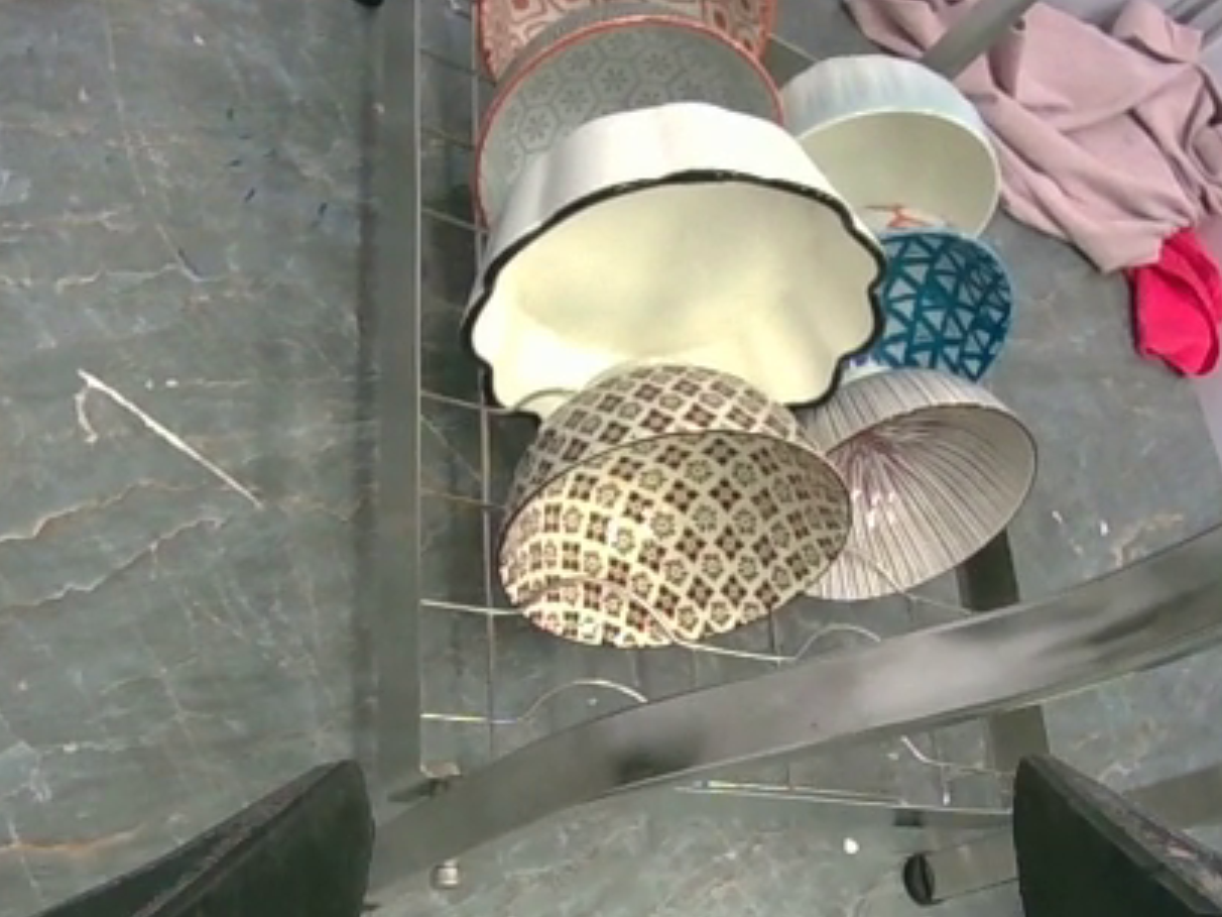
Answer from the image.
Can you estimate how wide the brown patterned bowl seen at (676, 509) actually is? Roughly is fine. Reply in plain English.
Around 0.11 m across.

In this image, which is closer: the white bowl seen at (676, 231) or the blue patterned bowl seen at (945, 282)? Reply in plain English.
The white bowl is closer.

